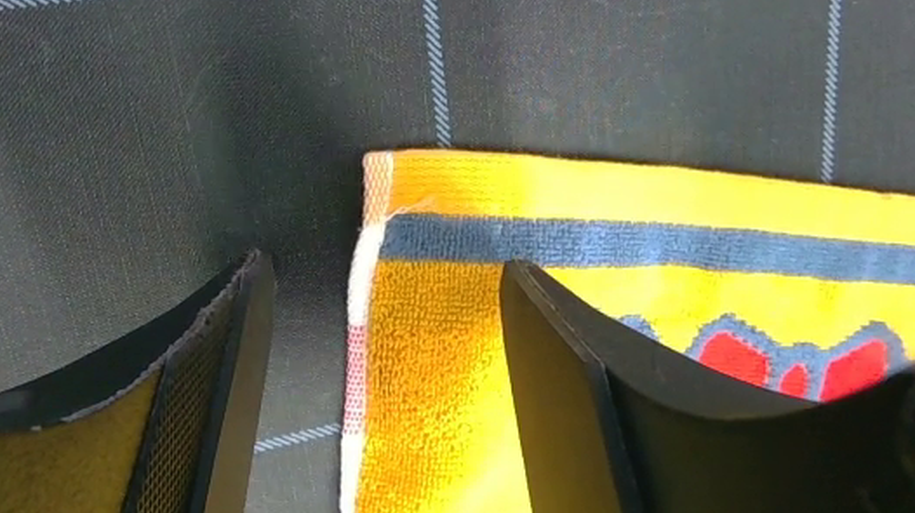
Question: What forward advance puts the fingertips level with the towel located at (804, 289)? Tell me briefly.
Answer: 1.5 centimeters forward.

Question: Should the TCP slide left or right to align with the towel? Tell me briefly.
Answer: Right for the towel.

